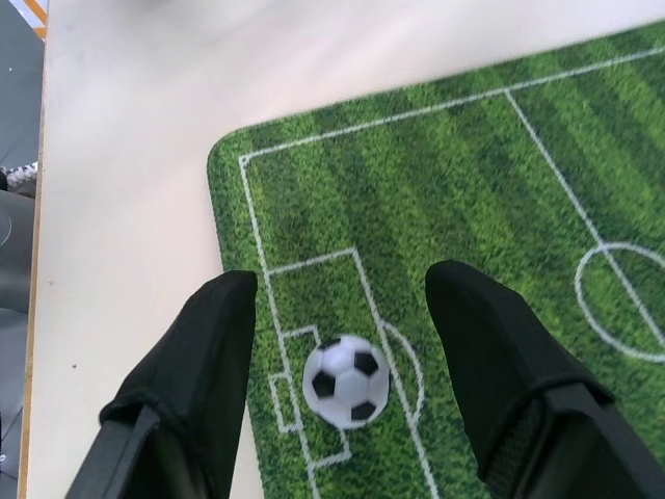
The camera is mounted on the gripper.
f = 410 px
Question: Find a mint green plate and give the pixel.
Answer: I can't see the mint green plate here.

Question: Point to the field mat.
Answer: (x=467, y=186)

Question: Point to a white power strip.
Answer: I can't tell, because I don't see any white power strip.

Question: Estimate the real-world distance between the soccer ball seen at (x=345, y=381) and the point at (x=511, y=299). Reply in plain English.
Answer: A straight line from the soccer ball seen at (x=345, y=381) to the point at (x=511, y=299) would be 5.3cm long.

